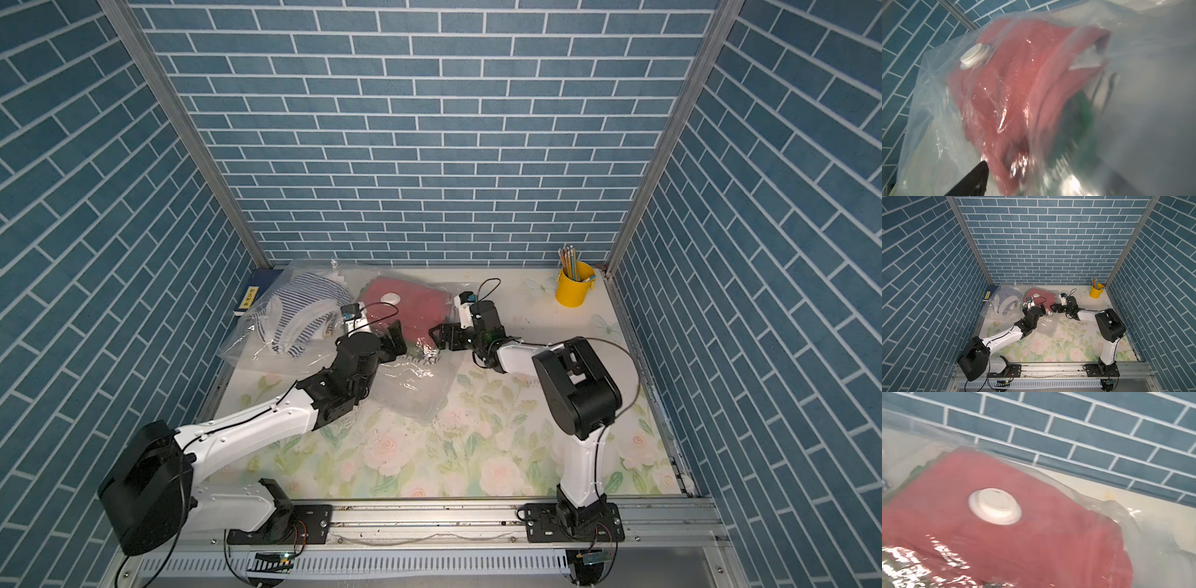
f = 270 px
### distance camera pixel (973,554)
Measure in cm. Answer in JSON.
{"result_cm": 23.2}

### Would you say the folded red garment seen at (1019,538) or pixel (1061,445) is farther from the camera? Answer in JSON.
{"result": "pixel (1061,445)"}

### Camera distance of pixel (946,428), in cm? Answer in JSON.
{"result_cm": 49.0}

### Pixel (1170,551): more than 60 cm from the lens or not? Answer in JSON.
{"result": false}

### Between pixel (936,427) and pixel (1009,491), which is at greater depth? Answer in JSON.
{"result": "pixel (936,427)"}

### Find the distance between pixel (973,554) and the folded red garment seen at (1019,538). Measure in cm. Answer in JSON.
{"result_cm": 4.9}

